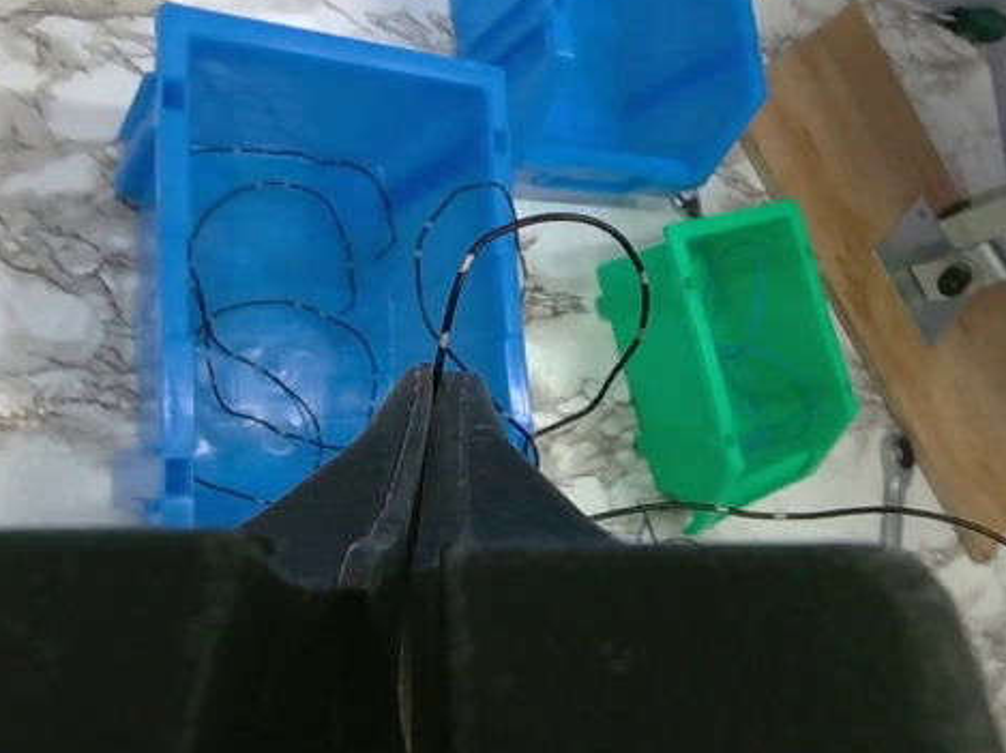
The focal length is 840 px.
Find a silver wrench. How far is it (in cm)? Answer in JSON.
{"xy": [895, 449], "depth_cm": 65.5}
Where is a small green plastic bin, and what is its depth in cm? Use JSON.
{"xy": [753, 335], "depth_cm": 56.5}
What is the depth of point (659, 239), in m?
0.57
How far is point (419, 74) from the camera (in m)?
0.36
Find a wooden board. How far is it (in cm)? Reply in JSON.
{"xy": [839, 142], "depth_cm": 68.3}
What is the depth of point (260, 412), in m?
0.41
